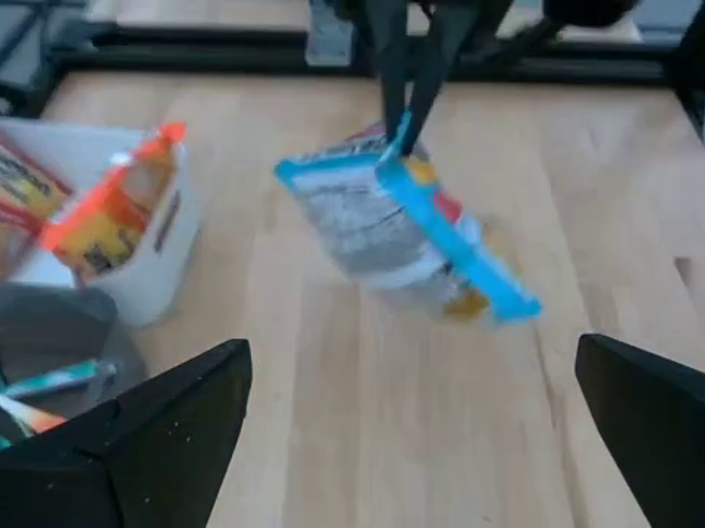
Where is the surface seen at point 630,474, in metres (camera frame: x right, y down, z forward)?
(0.052, 0.040, 0.087)

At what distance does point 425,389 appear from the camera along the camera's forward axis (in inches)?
13.69

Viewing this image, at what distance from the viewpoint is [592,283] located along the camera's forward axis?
0.40 meters

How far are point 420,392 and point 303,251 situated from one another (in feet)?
0.52

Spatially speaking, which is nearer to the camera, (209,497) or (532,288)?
(209,497)

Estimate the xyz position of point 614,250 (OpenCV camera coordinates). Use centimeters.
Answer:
(23.7, -1.3, 42.1)

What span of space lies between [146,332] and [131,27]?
41.5cm

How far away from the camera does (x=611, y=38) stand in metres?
0.59

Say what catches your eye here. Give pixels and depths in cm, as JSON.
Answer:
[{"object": "bag", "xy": [398, 233], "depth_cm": 20.4}]

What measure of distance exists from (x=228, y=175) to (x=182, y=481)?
42.2cm

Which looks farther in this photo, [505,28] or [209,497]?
[505,28]

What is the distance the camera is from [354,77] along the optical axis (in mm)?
560

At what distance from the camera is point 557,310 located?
15.16 inches

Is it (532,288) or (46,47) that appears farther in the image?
(46,47)

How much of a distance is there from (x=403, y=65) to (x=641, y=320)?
0.32 m

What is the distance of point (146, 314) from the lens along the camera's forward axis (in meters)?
0.37

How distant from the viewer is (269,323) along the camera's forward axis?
37.9 cm

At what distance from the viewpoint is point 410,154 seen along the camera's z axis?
0.19 m
